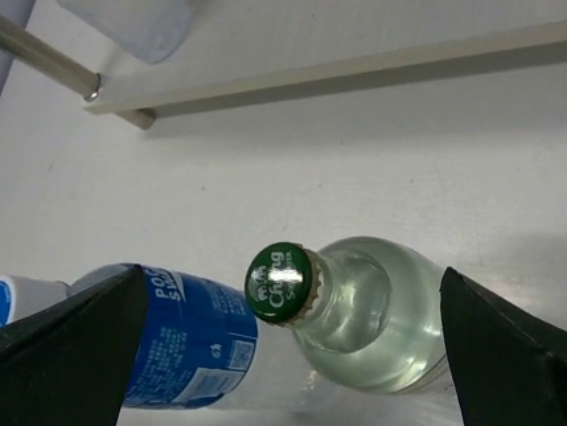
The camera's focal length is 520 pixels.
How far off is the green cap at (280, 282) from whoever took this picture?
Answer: Looks like 16.5 cm.
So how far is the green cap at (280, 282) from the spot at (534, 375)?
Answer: Straight line: 9.3 cm.
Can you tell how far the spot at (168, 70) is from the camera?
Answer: 43.5 cm, roughly.
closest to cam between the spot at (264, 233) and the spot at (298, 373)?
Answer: The spot at (298, 373), it seems.
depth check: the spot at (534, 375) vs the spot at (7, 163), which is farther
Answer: The spot at (7, 163) lies farther out.
